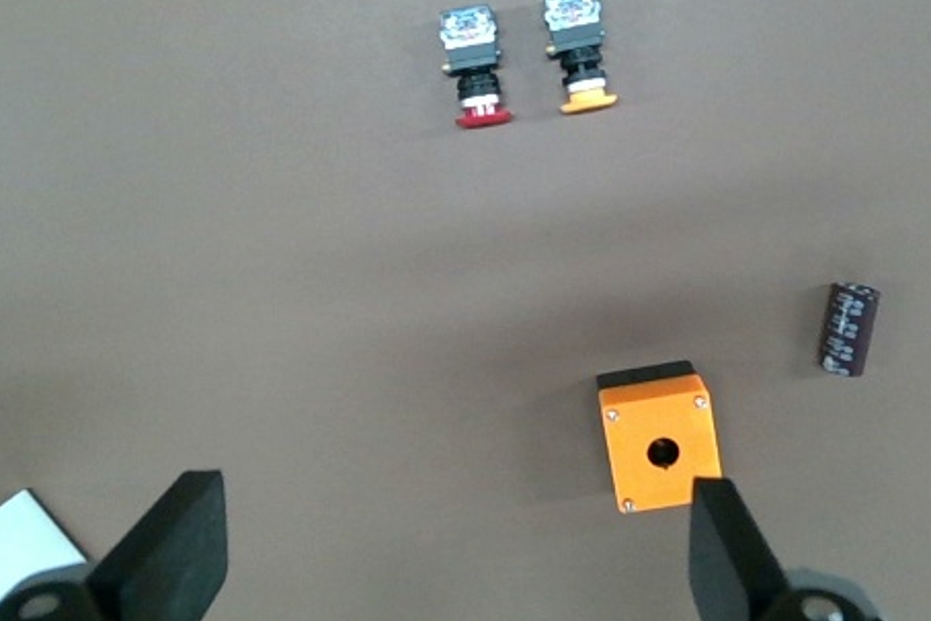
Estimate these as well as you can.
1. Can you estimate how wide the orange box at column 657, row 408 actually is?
2.8in
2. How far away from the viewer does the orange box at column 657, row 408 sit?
20.7in
